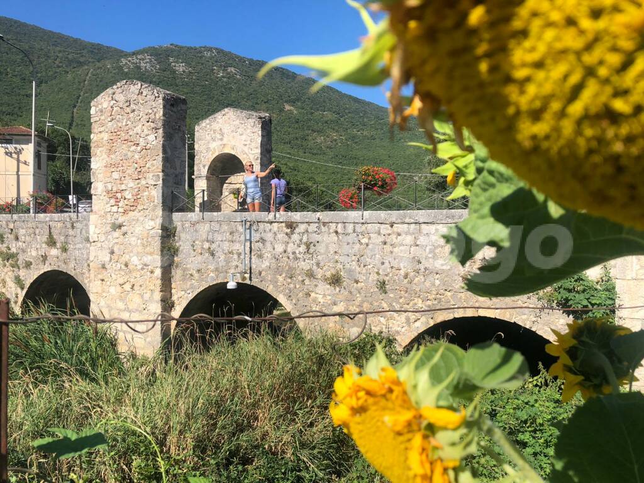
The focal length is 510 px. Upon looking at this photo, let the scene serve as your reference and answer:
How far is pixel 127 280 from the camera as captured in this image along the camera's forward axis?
997 centimetres

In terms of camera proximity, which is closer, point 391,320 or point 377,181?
point 391,320

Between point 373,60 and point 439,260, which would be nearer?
point 373,60

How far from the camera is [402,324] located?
839 cm

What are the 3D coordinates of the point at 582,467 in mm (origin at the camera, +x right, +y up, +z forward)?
(364, -316, 712)

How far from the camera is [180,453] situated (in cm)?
407

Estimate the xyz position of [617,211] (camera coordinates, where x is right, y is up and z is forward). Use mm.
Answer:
(224, 23, 386)

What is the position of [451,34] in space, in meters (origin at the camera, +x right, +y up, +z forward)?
(0.10, 0.15, 0.38)

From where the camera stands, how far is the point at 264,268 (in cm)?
955

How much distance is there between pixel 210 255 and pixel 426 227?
430 cm

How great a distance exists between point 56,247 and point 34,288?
6.83 feet

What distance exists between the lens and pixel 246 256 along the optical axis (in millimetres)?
9664

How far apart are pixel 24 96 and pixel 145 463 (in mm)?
60411

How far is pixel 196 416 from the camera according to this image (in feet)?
14.7

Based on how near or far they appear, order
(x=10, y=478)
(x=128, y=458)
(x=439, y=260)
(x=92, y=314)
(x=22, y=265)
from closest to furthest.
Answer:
1. (x=10, y=478)
2. (x=128, y=458)
3. (x=439, y=260)
4. (x=92, y=314)
5. (x=22, y=265)

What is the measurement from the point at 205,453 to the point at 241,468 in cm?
32

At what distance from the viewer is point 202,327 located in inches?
436

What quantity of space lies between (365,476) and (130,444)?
1.94m

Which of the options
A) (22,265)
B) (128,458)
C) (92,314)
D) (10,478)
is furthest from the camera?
(22,265)

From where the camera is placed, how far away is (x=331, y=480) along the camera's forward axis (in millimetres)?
4543

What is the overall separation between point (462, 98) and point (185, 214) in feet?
32.6

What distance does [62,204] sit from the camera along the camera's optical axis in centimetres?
2027

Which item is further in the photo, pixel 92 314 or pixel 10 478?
pixel 92 314
